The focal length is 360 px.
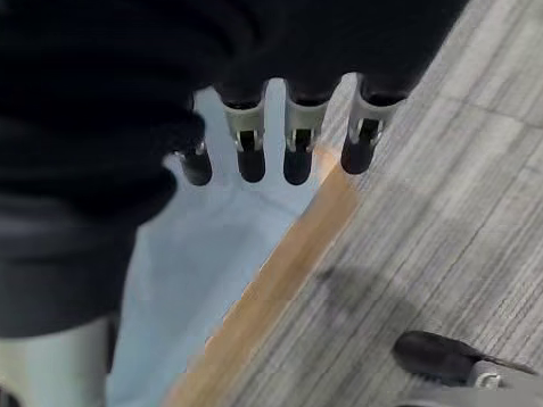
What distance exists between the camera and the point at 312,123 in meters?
0.170

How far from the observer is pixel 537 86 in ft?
2.139

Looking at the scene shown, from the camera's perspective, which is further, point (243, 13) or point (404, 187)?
point (404, 187)

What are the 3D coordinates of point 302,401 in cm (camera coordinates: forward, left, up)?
(59.3, -5.1, -33.3)

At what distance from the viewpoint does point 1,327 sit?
66 mm

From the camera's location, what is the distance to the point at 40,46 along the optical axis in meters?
0.052

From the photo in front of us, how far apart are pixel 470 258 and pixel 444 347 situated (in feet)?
0.511

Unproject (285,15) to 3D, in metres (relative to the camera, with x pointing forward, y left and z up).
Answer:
(0.078, -0.003, 0.039)

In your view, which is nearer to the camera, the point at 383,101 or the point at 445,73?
the point at 383,101

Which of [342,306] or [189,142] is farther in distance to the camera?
[342,306]

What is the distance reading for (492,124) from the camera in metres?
0.656

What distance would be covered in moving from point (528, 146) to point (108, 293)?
2.345ft

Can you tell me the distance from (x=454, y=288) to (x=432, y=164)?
0.216 m

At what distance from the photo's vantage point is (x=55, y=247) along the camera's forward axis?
0.062 metres

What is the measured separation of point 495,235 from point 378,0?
62.3cm

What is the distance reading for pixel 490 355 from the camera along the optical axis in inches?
21.68

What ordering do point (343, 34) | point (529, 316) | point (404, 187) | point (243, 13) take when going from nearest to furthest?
1. point (243, 13)
2. point (343, 34)
3. point (529, 316)
4. point (404, 187)

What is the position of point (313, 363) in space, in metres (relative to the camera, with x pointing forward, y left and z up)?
(0.611, -0.072, -0.275)

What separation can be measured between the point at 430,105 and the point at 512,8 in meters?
0.223

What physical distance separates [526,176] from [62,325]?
70.5 cm

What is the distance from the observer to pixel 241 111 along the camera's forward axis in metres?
0.148

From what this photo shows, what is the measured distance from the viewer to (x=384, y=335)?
0.597 m

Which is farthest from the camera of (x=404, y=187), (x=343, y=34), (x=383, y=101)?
(x=404, y=187)
